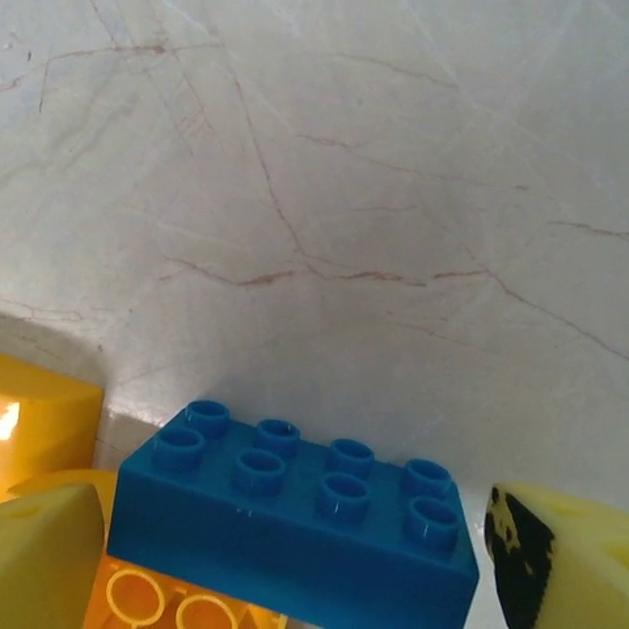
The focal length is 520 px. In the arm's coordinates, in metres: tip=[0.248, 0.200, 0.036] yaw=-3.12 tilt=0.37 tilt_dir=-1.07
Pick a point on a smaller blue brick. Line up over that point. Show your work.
Smaller blue brick: at (330, 536)
Where the gripper would land: (293, 510)
Gap right in the picture ≈ 0.008 m
Gap up in the picture ≈ 0.002 m
Picture right, in the arm's axes = (cos(yaw), sin(yaw)) = (cos(-3.12), sin(-3.12)) = (-1.000, -0.022)
Picture up, in the arm's axes = (-sin(yaw), cos(yaw)) = (0.022, -1.000)
Move = gap right × picture right + gap up × picture up = 0.008 × (-1.000, -0.022) + 0.002 × (0.022, -1.000) = (-0.008, -0.002) m
Target = tip + move = (0.248, 0.200) + (-0.008, -0.002) = (0.240, 0.198) m
Length of the move = √((-0.008)² + (-0.002)²) = 0.008 m
Lined up before the move (within 0.02 m)? 0.008 < 0.02, so yes
